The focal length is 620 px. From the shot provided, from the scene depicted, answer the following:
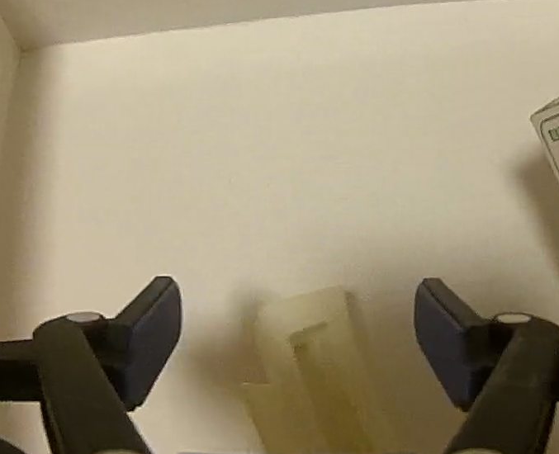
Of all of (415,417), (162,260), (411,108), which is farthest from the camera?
(411,108)

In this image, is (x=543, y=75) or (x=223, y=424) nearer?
(x=223, y=424)

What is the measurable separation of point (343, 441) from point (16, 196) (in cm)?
17.4

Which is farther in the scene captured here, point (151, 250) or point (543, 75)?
point (543, 75)

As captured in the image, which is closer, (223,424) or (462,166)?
(223,424)

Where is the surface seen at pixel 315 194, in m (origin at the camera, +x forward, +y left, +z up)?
(0.261, -0.015, 0.014)

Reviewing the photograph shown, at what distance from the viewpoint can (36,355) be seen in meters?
0.093

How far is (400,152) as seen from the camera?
0.267 m

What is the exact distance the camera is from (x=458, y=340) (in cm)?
11.2

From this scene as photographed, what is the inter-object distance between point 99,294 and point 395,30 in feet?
0.613

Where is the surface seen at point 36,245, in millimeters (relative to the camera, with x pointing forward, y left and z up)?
(256, 106, -10)

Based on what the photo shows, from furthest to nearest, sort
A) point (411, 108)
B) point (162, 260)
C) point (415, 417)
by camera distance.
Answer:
point (411, 108) > point (162, 260) > point (415, 417)

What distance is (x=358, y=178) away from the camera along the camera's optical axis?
26.3 centimetres

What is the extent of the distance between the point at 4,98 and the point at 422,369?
22.4 cm

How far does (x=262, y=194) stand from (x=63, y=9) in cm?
13.3

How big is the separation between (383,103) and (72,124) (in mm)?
146

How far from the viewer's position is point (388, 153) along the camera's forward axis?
26.7 centimetres

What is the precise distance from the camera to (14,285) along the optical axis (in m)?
0.246

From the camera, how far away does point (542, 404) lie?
7.5cm

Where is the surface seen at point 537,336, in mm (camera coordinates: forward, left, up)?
(97, -43, -20)

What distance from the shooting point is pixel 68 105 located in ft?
0.928

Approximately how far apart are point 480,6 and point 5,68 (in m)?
0.244

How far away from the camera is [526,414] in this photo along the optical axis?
73 mm
